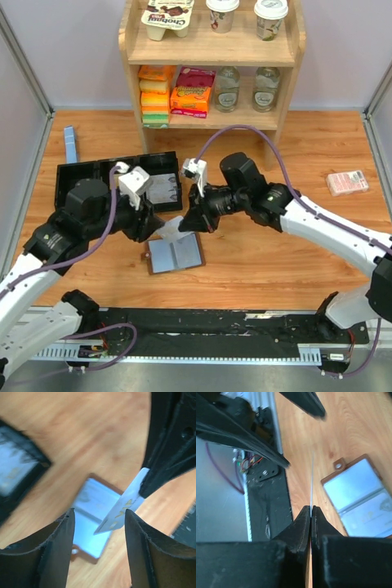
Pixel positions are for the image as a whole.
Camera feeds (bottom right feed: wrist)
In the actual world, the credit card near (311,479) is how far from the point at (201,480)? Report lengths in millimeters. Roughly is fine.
384

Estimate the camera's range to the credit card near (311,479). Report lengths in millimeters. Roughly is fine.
378

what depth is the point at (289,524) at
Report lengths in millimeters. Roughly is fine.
385

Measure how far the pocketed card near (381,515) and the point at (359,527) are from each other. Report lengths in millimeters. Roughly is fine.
42

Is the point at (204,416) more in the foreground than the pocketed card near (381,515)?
Yep

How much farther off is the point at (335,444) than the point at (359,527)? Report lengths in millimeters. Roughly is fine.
64

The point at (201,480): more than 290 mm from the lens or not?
Yep

